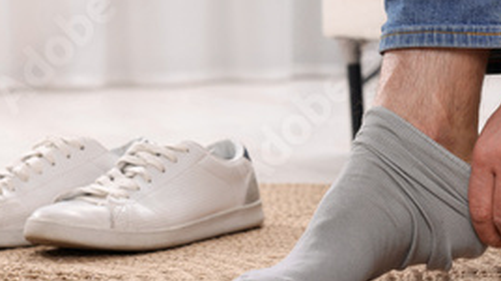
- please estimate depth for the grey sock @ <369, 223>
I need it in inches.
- 62.9 inches
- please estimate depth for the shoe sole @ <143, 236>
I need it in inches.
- 73.8 inches
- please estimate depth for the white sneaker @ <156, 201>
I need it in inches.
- 74.9 inches
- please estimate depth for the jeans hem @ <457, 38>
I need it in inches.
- 64.4 inches
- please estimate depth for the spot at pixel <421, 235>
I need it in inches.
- 64.4 inches
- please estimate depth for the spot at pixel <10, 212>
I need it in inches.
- 75.1 inches
